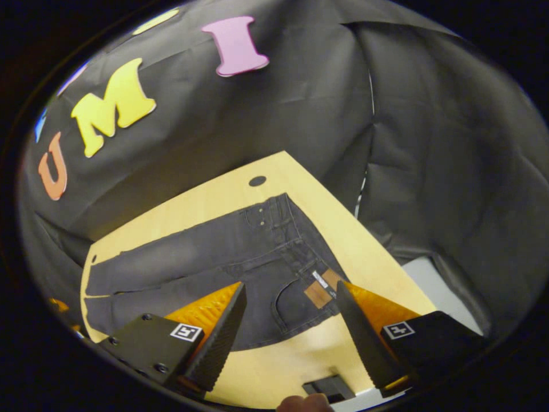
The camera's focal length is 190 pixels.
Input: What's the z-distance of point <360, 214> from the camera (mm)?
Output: 997 mm
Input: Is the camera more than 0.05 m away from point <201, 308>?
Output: yes
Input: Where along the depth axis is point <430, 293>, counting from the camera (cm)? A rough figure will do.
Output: 67 cm
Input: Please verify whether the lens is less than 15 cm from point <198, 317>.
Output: yes
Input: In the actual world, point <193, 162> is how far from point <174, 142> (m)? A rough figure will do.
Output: 0.11 m
